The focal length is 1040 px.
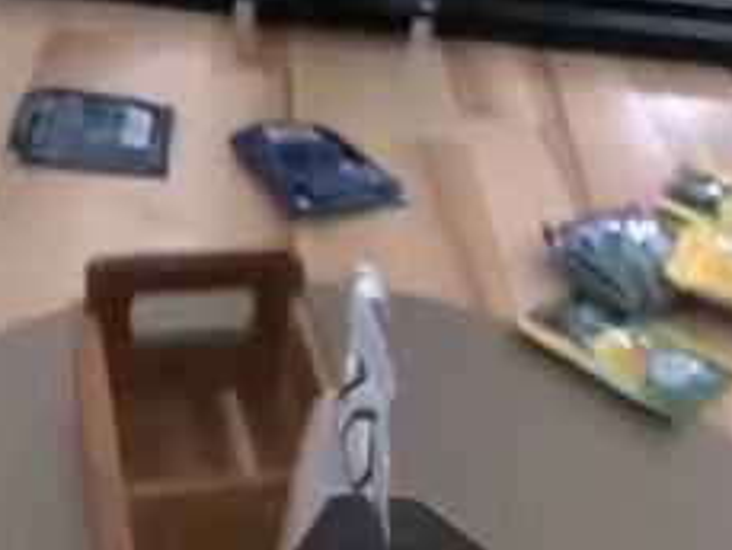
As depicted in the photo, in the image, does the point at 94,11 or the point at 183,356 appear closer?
the point at 183,356

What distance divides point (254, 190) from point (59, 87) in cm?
12.3

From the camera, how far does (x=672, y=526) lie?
1.174ft

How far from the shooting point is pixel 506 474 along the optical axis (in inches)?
14.34

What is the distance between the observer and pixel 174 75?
0.57 meters

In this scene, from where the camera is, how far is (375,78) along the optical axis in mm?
601

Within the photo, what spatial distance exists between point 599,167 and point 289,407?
0.28 meters

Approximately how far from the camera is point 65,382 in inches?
14.31

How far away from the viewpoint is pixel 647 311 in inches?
17.90

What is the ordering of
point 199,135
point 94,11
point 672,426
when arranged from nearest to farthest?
1. point 672,426
2. point 199,135
3. point 94,11

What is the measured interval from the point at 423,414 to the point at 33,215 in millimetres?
192

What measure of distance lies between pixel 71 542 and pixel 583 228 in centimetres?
28.1

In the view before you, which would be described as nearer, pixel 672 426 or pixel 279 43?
pixel 672 426

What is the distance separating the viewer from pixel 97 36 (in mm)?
590

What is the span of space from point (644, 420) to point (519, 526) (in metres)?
0.08

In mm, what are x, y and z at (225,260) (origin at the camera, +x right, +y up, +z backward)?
(-45, 4, -324)

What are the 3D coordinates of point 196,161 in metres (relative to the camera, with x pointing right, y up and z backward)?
(-0.082, 0.054, -0.499)

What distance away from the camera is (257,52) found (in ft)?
1.99

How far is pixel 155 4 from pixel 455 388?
0.35 meters

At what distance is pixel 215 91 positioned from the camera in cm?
55.8

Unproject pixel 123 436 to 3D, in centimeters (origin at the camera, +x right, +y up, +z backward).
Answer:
(-8.1, -5.3, -33.4)

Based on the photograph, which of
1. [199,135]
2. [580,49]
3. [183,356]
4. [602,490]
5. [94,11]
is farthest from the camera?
[580,49]
